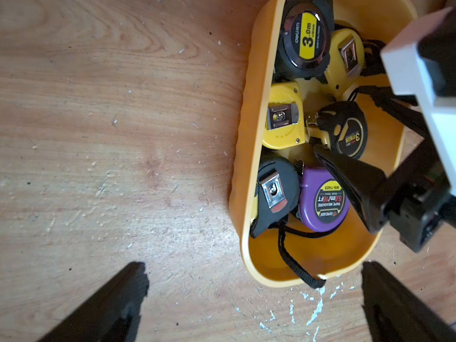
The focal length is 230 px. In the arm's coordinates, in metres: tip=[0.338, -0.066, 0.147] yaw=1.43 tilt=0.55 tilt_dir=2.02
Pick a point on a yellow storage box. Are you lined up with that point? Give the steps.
Yellow storage box: pixel (328, 255)
Spot straight below the gripper: (182, 177)
Gap right in the image ≈ 0.133 m
Gap up in the image ≈ -0.084 m
Image right, in the arm's axes = (cos(yaw), sin(yaw)) = (cos(1.43), sin(1.43)) = (0.140, 0.990)
Image up, in the arm's axes = (-sin(yaw), cos(yaw)) = (-0.990, 0.140)
Move = gap right × image right + gap up × image up = 0.133 × (0.140, 0.990) + (-0.084) × (-0.990, 0.140) = (0.102, 0.120) m
Target = tip + move = (0.338, -0.066) + (0.102, 0.120) = (0.440, 0.054) m
Length of the move = √(0.102² + 0.120²) = 0.157 m
Lined up (within 0.02 m)? 0.157 ≥ 0.02, so no
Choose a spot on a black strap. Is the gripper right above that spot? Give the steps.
Black strap: pixel (295, 263)
Spot straight below the gripper: (182, 177)
Gap right in the image ≈ 0.083 m
Gap up in the image ≈ -0.069 m
Image right, in the arm's axes = (cos(yaw), sin(yaw)) = (cos(1.43), sin(1.43)) = (0.140, 0.990)
Image up, in the arm's axes = (-sin(yaw), cos(yaw)) = (-0.990, 0.140)
Move = gap right × image right + gap up × image up = 0.083 × (0.140, 0.990) + (-0.069) × (-0.990, 0.140) = (0.080, 0.073) m
Target = tip + move = (0.338, -0.066) + (0.080, 0.073) = (0.418, 0.007) m
Length of the move = √(0.080² + 0.073²) = 0.108 m
Lined up (within 0.02 m)? 0.108 ≥ 0.02, so no
